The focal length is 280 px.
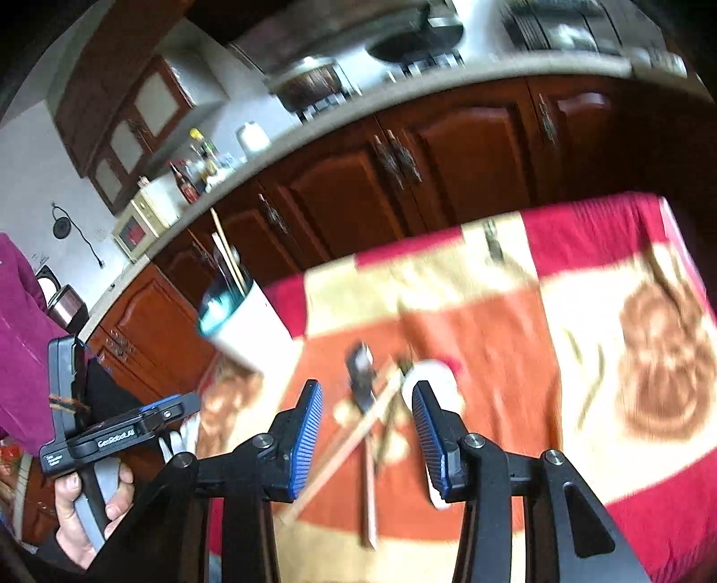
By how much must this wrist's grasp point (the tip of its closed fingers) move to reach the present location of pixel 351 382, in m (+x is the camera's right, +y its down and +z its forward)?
(-0.013, 0.041, 0.200)

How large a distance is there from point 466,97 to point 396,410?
0.688 meters

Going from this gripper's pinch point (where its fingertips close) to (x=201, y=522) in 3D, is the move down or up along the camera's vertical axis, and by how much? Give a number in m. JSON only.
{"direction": "down", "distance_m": 0.019}

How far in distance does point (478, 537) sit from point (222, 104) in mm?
1649

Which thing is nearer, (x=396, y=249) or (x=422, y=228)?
(x=396, y=249)

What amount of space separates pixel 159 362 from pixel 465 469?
4.597 ft

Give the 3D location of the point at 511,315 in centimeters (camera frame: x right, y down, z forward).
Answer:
(17.0, -0.4, 28.2)

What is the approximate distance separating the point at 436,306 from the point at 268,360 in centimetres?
26.1

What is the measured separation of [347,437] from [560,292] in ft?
0.964

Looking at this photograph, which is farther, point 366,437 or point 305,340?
point 305,340

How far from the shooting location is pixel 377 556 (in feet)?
0.567

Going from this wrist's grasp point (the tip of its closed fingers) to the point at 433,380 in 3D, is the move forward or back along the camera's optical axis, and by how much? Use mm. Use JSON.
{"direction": "forward", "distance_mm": 144}

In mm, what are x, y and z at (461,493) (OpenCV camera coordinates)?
(29, 51, 66)

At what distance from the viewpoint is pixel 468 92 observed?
0.457 m

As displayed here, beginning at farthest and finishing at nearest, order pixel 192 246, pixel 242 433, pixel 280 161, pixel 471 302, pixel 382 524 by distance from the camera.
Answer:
1. pixel 192 246
2. pixel 280 161
3. pixel 242 433
4. pixel 471 302
5. pixel 382 524

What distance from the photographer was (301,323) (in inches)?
17.69

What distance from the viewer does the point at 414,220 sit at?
0.762 metres

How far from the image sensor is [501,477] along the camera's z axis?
6.1cm

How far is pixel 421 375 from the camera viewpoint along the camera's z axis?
28.5 cm

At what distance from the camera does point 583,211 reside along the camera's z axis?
25.9cm

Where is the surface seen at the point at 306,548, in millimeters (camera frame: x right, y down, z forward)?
(-54, 226, 199)

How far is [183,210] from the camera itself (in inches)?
49.15

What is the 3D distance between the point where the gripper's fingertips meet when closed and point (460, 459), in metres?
0.063

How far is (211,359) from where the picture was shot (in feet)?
4.424

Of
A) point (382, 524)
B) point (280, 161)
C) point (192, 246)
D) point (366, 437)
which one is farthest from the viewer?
point (192, 246)

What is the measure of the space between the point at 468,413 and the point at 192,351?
1.405m

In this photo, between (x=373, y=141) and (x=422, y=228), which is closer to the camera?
(x=373, y=141)
